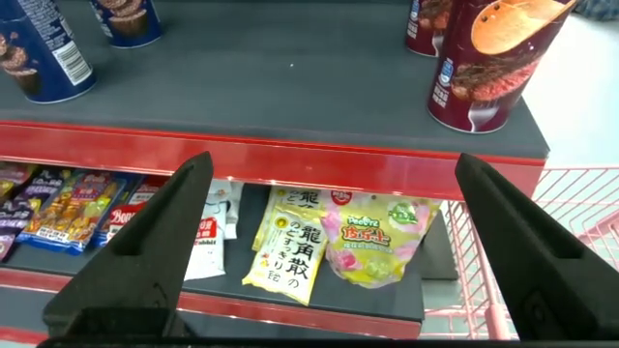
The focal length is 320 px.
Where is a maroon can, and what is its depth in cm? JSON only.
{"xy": [488, 63], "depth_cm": 21.3}
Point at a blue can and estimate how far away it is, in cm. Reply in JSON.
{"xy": [39, 48], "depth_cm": 27.1}
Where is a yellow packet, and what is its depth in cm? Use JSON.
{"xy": [294, 246], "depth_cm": 62.3}
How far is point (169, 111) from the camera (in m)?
0.288
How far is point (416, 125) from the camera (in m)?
0.260
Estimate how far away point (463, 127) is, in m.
0.250
